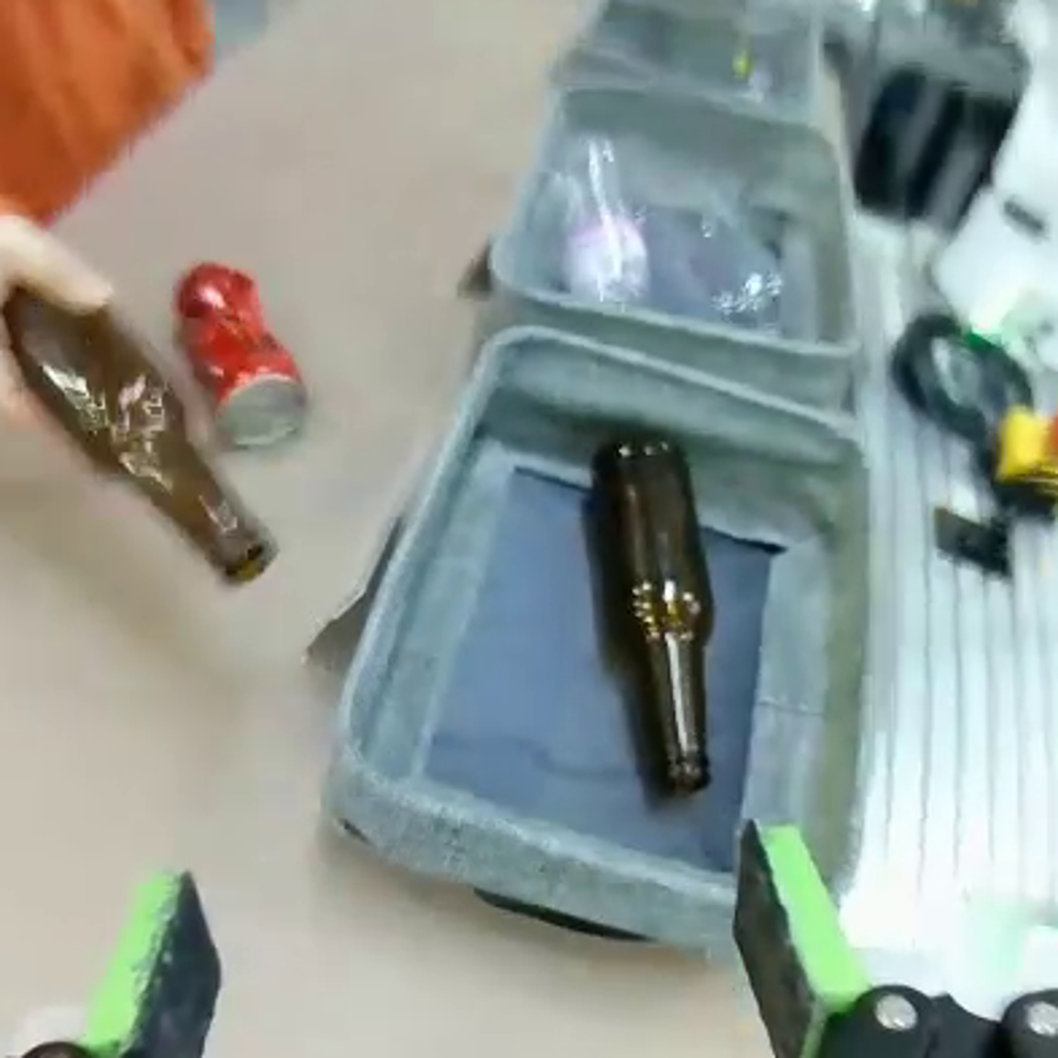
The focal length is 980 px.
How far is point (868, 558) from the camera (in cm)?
45.0
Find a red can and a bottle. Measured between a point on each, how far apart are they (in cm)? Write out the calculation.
Red can: pixel (254, 386), depth ≈ 51.4 cm
Bottle: pixel (650, 555), depth ≈ 48.5 cm
Gap across the image ≈ 22.7 cm
Depth gap = 51.4 − 48.5 = 2.9 cm
Straight-line distance = √(gap across the image² + depth gap²) = √(22.7² + 2.9²) = 22.9 cm
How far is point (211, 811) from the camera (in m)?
0.43
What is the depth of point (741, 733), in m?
0.48
